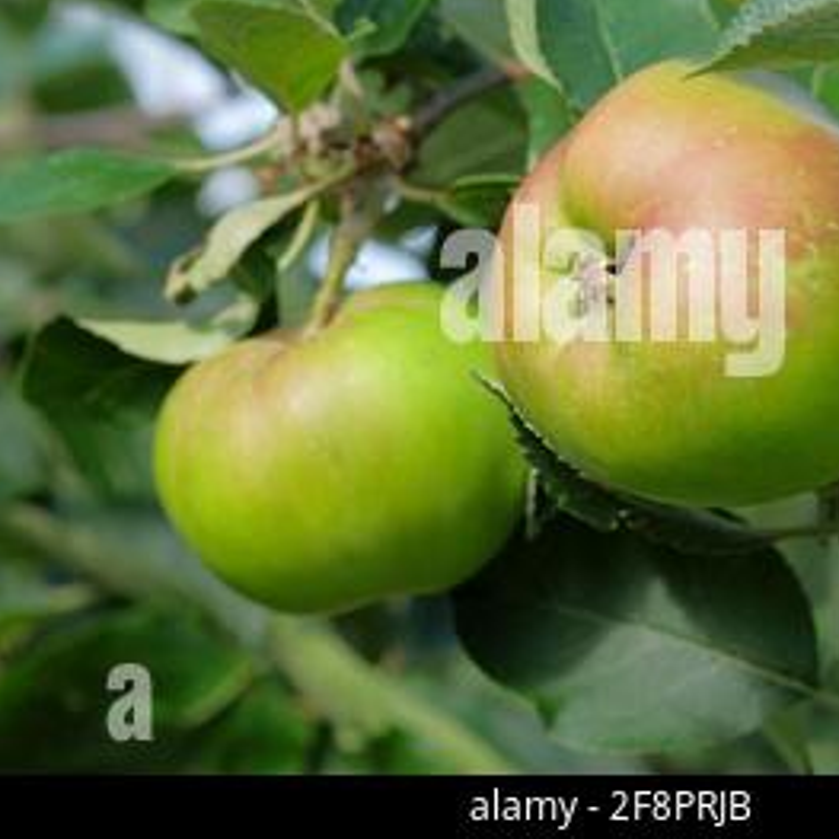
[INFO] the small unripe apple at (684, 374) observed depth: 56.7 centimeters
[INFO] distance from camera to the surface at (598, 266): 58.6 centimeters
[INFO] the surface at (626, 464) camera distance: 58.2 centimeters
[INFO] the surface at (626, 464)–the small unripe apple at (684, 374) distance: 2.4 centimeters
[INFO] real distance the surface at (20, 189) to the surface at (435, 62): 10.8 centimeters
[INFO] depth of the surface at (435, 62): 77.9 centimeters
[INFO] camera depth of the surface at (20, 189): 72.2 centimeters
